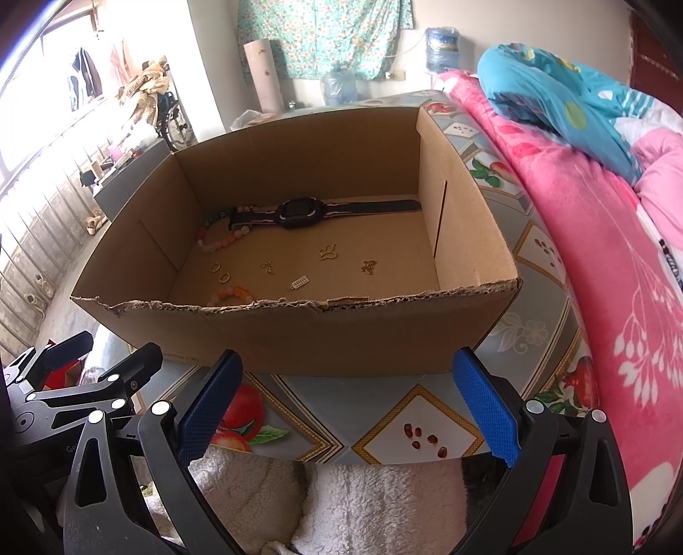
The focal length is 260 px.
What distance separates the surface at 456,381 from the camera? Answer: 10.2 cm
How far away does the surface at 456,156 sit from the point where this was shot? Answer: 14.0 cm
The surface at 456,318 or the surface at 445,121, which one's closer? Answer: the surface at 456,318
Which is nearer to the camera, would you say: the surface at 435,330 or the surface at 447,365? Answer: the surface at 435,330
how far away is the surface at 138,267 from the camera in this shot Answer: 20.1 cm
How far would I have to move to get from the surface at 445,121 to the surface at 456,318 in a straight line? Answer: 46.6 cm
